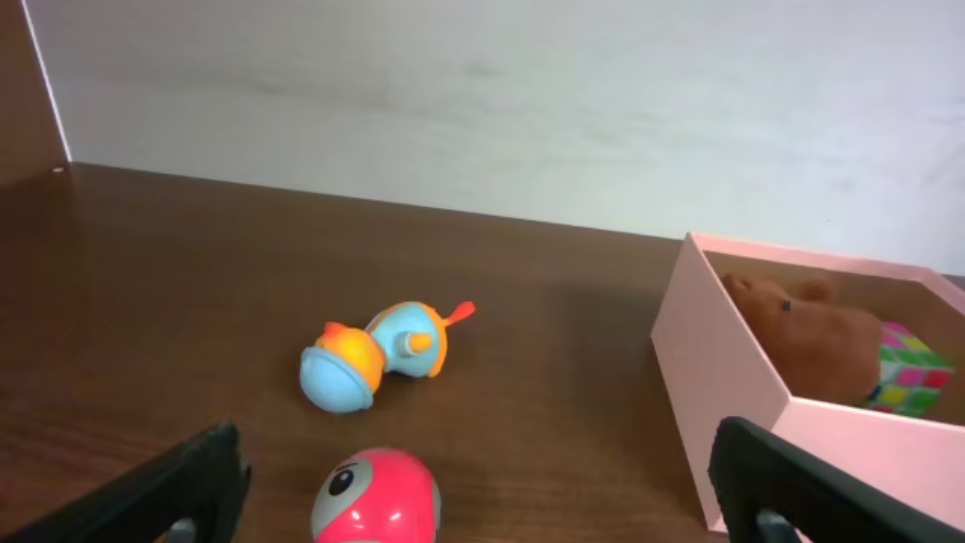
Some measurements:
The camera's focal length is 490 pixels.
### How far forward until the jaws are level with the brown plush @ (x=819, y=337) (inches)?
8.0 inches

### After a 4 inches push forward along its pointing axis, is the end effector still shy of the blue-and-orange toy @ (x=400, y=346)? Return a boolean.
true

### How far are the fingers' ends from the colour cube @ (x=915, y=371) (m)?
0.393 metres

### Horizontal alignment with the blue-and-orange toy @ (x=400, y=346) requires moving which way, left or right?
left

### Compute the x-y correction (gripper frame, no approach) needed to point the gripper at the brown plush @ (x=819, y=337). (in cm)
22.5 centimetres right / 10.9 centimetres down

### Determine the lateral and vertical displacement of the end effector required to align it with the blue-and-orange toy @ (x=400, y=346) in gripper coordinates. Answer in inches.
2.2 inches left / 4.6 inches down

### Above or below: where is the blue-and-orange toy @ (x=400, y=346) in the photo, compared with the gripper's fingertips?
above

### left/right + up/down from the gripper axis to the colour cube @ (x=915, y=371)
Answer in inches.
12.0 inches right / 5.5 inches down

